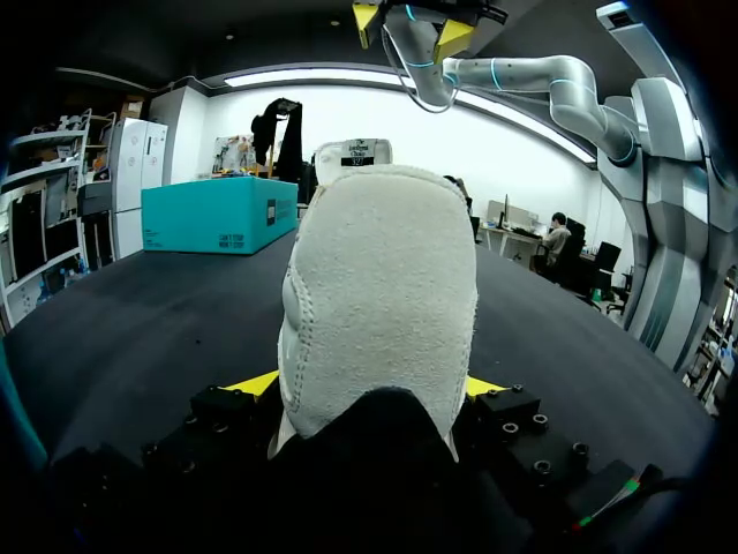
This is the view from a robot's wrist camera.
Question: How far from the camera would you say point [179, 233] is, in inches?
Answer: Around 14.5 in.

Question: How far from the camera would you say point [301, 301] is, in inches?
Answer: Around 2.7 in.

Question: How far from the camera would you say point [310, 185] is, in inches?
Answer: Around 99.2 in.

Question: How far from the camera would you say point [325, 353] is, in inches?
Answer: Around 2.6 in.

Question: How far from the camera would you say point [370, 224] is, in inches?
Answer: Around 2.5 in.

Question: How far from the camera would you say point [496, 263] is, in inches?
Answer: Around 22.4 in.

